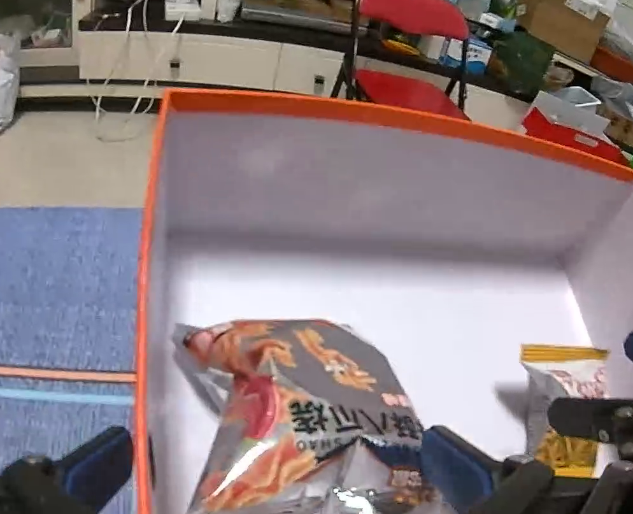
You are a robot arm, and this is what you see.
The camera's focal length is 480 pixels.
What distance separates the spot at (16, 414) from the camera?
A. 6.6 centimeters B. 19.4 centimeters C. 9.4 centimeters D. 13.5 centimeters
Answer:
B.
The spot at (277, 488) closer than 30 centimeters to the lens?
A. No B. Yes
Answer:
B.
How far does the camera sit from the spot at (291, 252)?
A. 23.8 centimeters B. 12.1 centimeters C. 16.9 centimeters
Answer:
A.
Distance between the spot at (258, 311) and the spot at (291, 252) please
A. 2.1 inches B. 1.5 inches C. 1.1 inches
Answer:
B.
